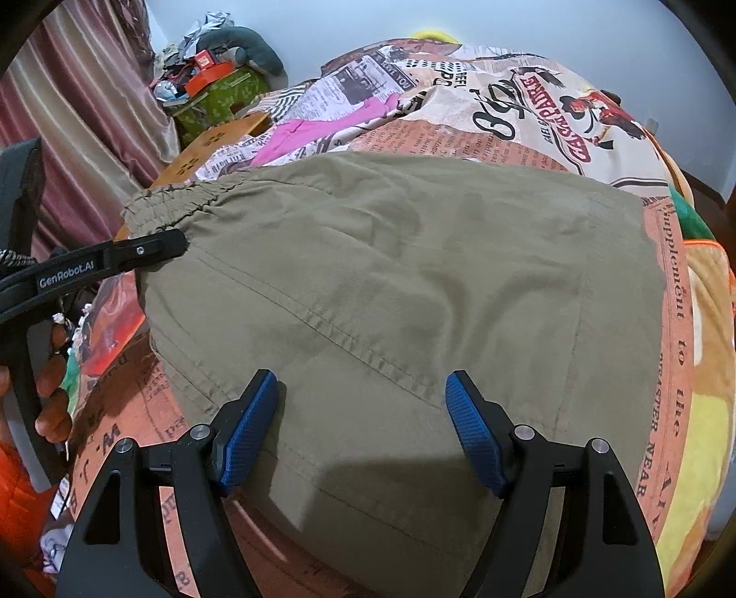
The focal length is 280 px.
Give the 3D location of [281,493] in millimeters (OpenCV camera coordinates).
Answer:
(-32, 76, 93)

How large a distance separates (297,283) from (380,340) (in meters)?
0.055

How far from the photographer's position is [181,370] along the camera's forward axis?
0.402 ft

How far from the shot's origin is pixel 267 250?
167 mm

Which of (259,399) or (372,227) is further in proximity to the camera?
(372,227)

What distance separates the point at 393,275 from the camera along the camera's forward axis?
152mm

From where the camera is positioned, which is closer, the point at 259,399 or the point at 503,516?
the point at 503,516

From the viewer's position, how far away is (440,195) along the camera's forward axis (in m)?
0.193

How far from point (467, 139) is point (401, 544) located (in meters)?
0.351

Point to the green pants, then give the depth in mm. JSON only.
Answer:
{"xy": [391, 285], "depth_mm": 147}

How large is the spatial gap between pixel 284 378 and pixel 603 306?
187 mm

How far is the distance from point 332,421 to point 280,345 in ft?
0.144

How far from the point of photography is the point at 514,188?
18.8 centimetres

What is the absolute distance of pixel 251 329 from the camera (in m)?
0.135

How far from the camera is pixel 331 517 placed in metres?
0.088

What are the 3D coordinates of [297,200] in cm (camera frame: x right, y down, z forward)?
(-4.6, -7.7, 19.6)

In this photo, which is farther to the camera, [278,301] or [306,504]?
[278,301]

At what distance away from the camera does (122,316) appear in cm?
28.0
